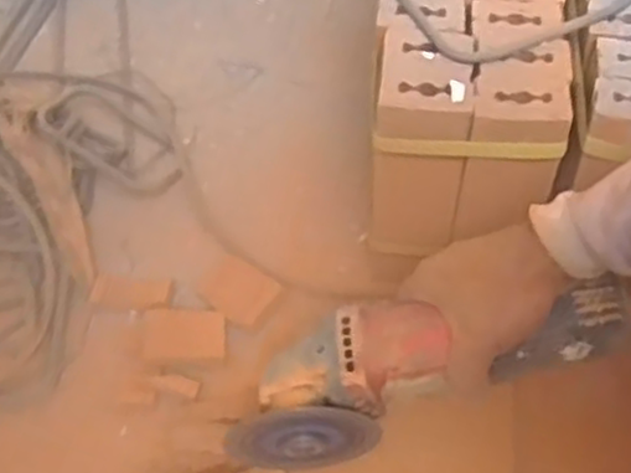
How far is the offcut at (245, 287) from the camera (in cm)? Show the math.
Edges: (209, 269), (265, 311)
Real size ≈ 5.8 cm
Apparent size = sqrt((265 - 209)^2 + (311 - 269)^2) = 70 px
Focal length ≈ 860 px
Depth = focal length * real size / apparent size = 860 * 5.8 / 70 = 71.3 cm
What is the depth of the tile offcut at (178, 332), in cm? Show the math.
Edges: (141, 336), (225, 336)
Real size ≈ 6.6 cm
Apparent size = 225 - 141 = 84 px
Depth = focal length * real size / apparent size = 860 * 6.6 / 84 = 67.6 cm
